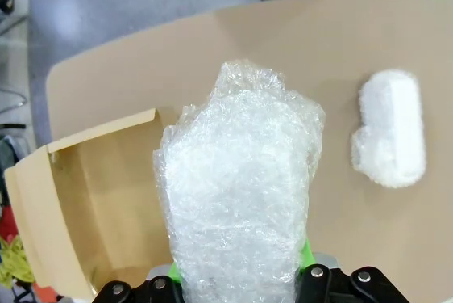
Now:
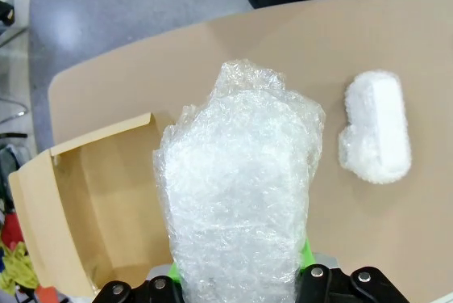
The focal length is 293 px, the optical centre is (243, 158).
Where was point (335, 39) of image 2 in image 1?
[350, 34]
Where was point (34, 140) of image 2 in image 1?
[32, 131]
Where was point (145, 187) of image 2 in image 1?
[147, 185]
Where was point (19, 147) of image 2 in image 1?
[17, 138]
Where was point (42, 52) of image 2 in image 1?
[41, 41]
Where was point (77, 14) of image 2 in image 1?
[78, 2]
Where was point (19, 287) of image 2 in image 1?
[16, 280]
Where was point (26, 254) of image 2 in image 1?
[22, 248]
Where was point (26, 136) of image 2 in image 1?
[24, 126]
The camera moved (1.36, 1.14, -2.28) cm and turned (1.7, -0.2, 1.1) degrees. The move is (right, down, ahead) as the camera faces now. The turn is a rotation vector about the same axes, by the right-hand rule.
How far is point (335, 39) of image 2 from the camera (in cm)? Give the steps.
Same point in image 1: (350, 34)
Lens distortion: too large to triangulate
Depth ≈ 43.8 cm
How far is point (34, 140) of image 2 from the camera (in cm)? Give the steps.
Same point in image 1: (32, 131)
Lens distortion: too large to triangulate
Depth ≈ 139.7 cm
